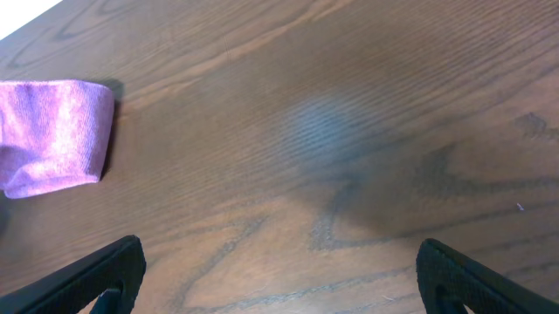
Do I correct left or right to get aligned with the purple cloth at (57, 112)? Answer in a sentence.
Aligning the TCP with the purple cloth at (57, 112) requires a shift to the left.
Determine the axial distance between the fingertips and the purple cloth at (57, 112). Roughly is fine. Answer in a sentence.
The axial distance from the jaws to the purple cloth at (57, 112) is 0.25 meters.
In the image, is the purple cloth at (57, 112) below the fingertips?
No.
